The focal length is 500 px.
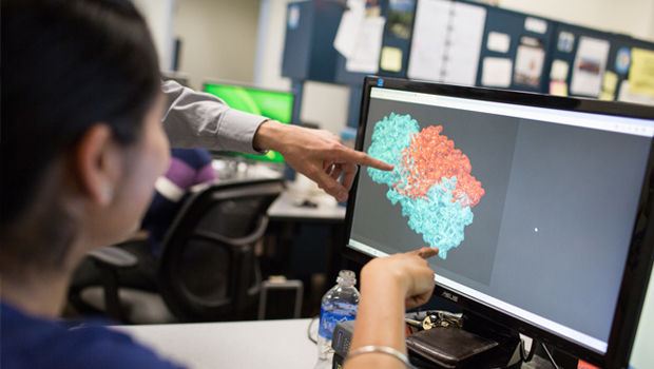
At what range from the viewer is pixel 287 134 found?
87 cm

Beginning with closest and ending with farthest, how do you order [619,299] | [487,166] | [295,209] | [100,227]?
[100,227] < [619,299] < [487,166] < [295,209]

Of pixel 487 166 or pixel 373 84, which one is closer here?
pixel 487 166

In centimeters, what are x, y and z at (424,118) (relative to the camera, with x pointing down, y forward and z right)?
(-11, 80, 16)

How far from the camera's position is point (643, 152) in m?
0.57

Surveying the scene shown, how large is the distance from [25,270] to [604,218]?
620 mm

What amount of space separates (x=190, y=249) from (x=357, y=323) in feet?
3.65

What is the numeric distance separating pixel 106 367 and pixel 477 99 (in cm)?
59

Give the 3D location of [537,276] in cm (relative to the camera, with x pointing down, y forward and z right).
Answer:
(12, 67, 28)

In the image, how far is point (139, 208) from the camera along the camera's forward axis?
496mm

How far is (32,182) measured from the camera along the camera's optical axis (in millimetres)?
396

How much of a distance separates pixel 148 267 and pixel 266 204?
0.46m

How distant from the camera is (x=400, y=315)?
1.90 ft

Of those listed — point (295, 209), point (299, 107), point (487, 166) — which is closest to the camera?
point (487, 166)

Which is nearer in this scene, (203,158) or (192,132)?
(192,132)

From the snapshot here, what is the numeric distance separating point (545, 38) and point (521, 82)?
0.82ft

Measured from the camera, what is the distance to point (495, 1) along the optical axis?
414 cm

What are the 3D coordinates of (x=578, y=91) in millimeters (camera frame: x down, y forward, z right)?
(-509, 2721, 1372)

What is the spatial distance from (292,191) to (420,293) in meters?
1.98

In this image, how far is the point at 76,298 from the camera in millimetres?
1652

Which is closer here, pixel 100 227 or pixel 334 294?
pixel 100 227

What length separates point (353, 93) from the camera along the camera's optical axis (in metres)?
2.82

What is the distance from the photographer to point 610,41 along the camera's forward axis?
2678 millimetres
